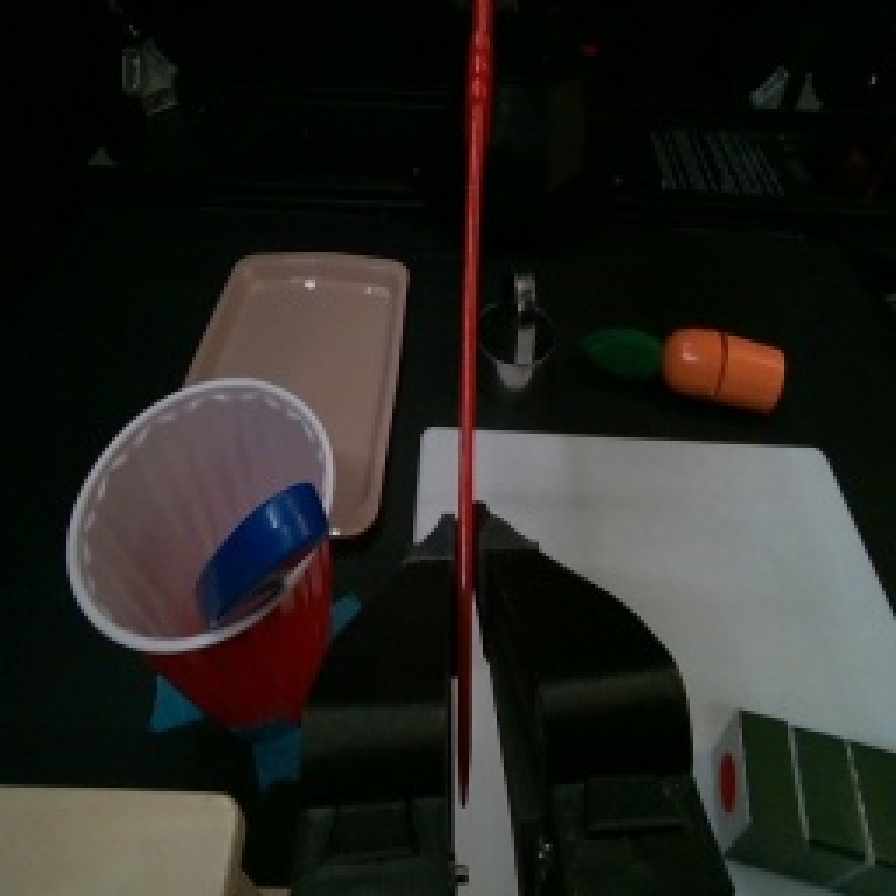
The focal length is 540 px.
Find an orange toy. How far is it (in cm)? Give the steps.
Position in the image: (726, 369)
Edges: (582, 342), (782, 378)
Size in pixels = √((782 - 582)² + (378 - 342)²) = 203 px
True size ≈ 12.0 cm
Distance from the camera = focal length · true size / size in pixels = 540 · 12.0 / 203 = 31.9 cm
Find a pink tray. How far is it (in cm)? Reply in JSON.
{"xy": [302, 334], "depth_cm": 37.6}
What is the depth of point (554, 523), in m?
0.30
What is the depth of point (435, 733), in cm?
7.0
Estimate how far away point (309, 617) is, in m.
0.18
